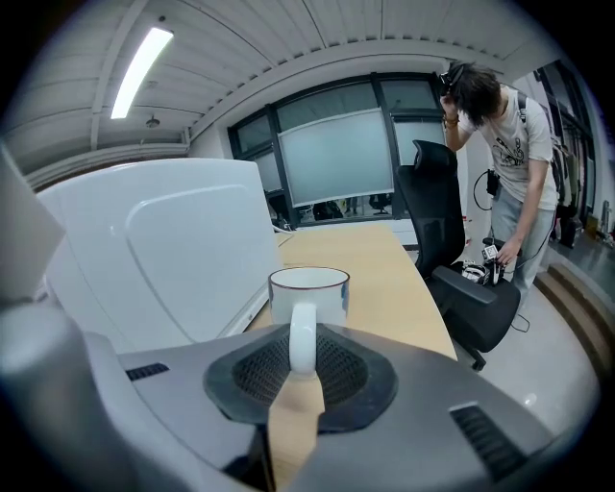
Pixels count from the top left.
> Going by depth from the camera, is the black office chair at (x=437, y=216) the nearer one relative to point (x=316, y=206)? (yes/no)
Yes
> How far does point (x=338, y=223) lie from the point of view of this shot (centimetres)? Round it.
235 centimetres
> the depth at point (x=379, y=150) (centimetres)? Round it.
171 centimetres
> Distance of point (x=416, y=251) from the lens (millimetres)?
1799 millimetres
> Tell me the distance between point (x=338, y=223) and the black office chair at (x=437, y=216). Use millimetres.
1805 millimetres
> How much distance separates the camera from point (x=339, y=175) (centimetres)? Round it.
205 centimetres
